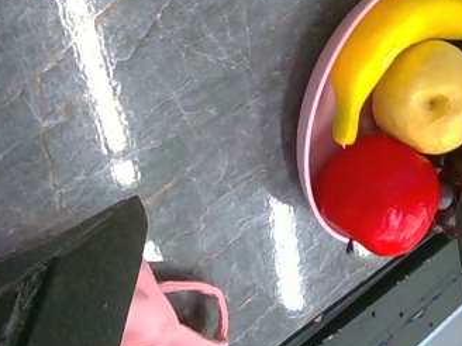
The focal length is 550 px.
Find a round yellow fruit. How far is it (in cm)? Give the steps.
Position in the image: (427, 96)
Edges: (404, 140), (461, 50)
Span in pixels = sqrt((461 - 404)^2 + (140 - 50)^2) = 107 px
True span ≈ 6.8 cm
Distance = focal length * true span / span in pixels = 550 * 6.8 / 107 = 35.0 cm
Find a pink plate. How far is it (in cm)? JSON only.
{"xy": [317, 145], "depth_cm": 34.6}
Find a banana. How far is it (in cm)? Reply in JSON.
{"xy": [414, 14], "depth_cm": 32.8}
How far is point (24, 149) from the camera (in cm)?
24.1
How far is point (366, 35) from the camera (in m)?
0.315
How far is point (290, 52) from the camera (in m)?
0.328
